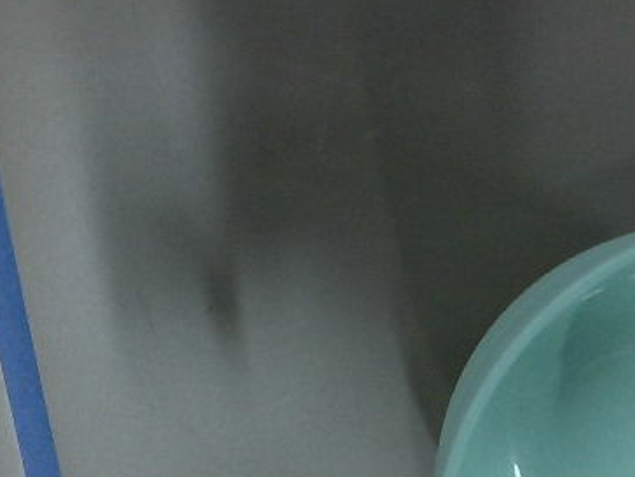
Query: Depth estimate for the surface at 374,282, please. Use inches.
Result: 8.5 inches
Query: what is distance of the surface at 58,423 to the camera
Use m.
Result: 0.216 meters
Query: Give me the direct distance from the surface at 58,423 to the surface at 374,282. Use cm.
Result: 9.1 centimeters
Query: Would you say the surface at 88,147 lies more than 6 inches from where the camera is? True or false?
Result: true
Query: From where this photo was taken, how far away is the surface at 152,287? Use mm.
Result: 212 millimeters
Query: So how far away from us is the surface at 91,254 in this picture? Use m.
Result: 0.210 meters
